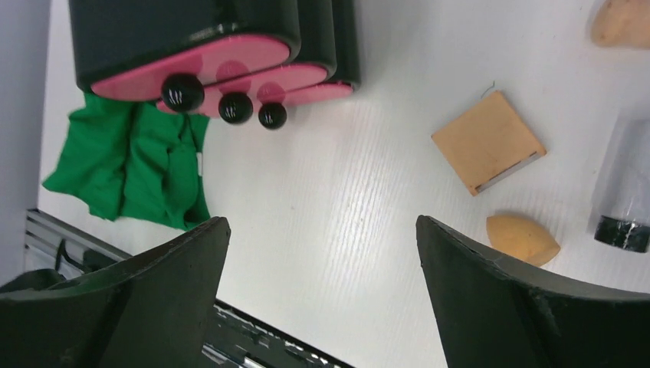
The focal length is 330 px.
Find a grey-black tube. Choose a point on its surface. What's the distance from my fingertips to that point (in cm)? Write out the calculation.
Where the fingertips would meet: at (319, 222), depth ~ 15.0 cm
Grey-black tube: at (625, 192), depth ~ 23.1 cm
Ahead = object depth - fingertip depth = 23.1 - 15.0 = 8.1 cm
Right of the fingertips ~ 21.4 cm
Down from the fingertips ~ -1.2 cm
Total distance = sqrt(ahead**2 + right**2 + down**2) = sqrt(8.1**2 + 21.4**2 + (-1.2)**2) = 22.9 cm
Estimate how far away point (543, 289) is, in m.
0.068
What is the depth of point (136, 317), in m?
0.077
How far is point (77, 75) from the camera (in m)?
0.231
